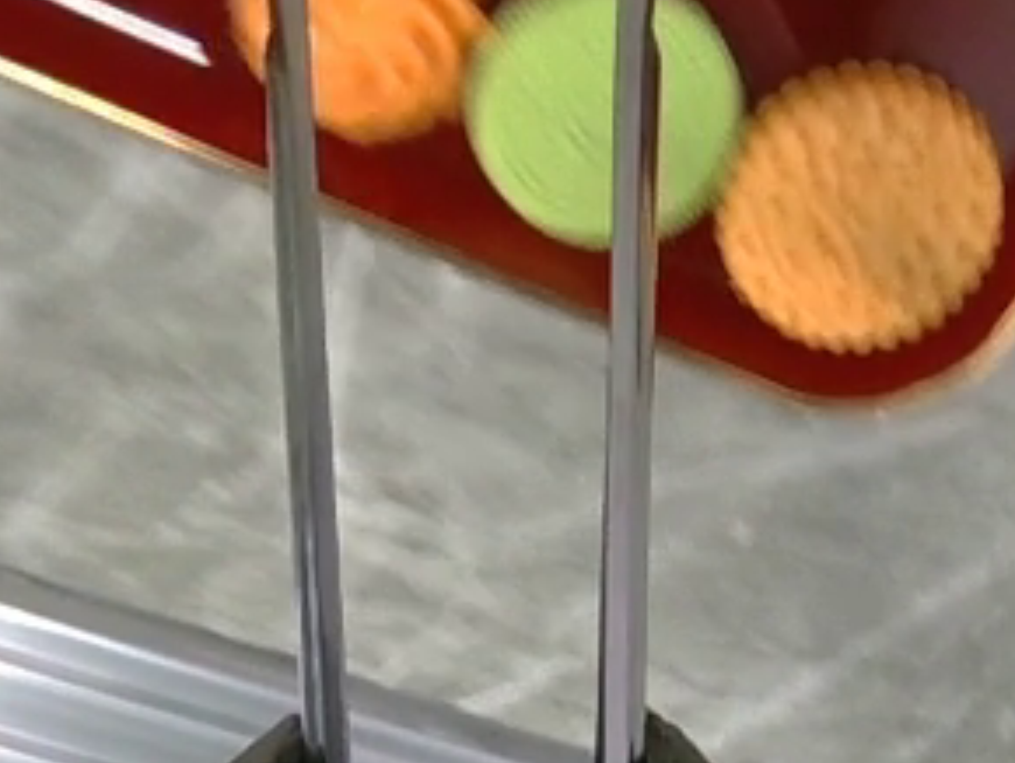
which direction does the scalloped orange cookie @ x=862, y=211 need to be dragged to reach the round light-green cookie @ x=544, y=78, right or left?
Answer:
left
Is the scalloped orange cookie @ x=862, y=211 too wide for gripper fingers that max out at 3 cm? Return a boolean.
Answer:
true
Given the round light-green cookie @ x=544, y=78, is the scalloped orange cookie @ x=862, y=211 down or up from it in the picture?
Answer:
down
